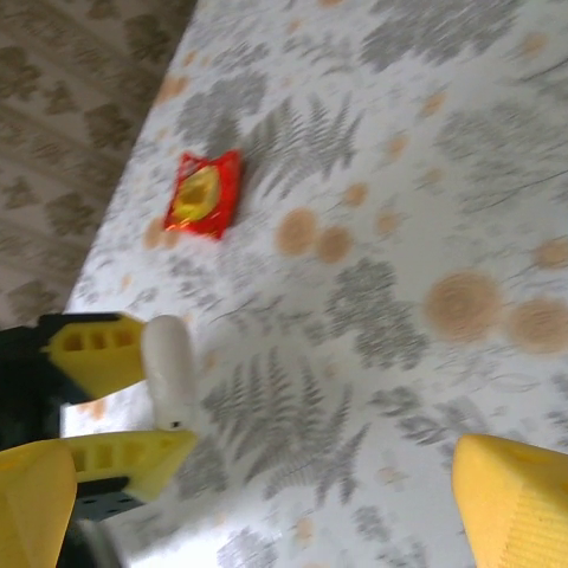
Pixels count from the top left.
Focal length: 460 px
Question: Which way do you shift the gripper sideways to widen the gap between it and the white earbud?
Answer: right

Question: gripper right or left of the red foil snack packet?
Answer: right

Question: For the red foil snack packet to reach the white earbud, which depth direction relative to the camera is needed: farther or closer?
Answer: closer

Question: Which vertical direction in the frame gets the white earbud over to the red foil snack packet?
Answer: up

